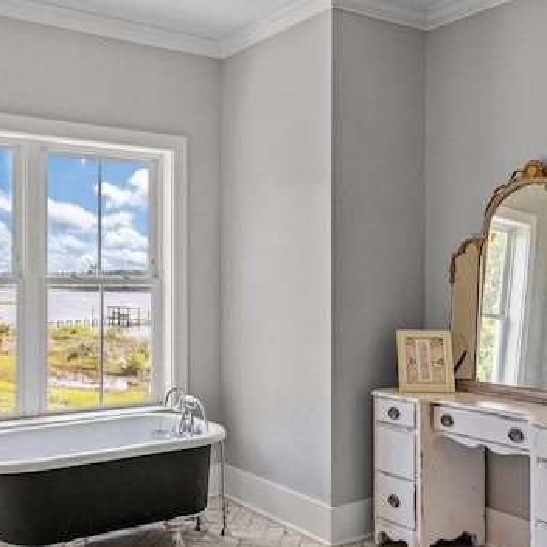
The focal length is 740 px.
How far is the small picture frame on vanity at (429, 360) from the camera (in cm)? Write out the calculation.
Endpoints: (425, 329), (425, 393)
Physical span ≈ 32.0 cm
Span in the image = 393 − 329 = 64 px
Distance = focal length × physical span ÷ span in the image = 740 × 32.0 ÷ 64 = 370.0 cm
